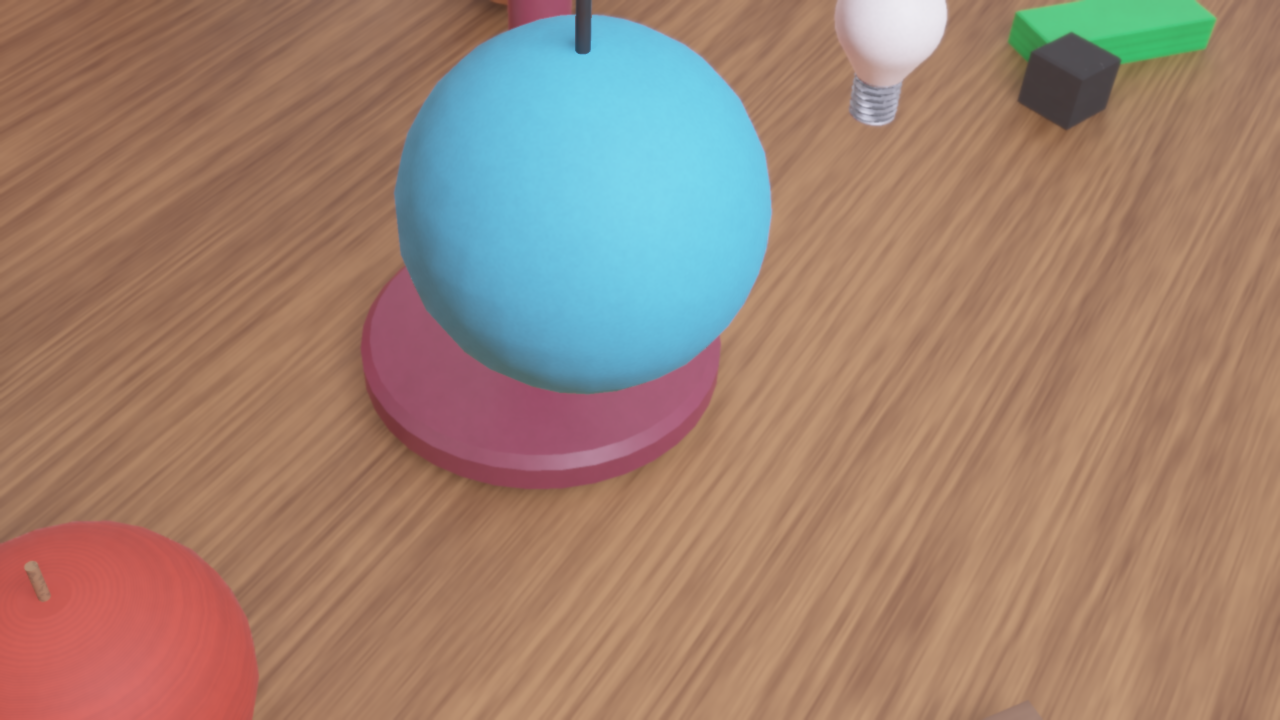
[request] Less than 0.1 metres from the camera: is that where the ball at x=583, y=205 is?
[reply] no
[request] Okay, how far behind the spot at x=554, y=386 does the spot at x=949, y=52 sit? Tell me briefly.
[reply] My estimate is 0.331 metres.
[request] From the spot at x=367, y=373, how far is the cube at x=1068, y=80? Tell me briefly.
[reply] About 0.289 metres.
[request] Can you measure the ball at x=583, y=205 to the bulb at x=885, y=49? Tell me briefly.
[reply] Around 0.133 metres, point to point.
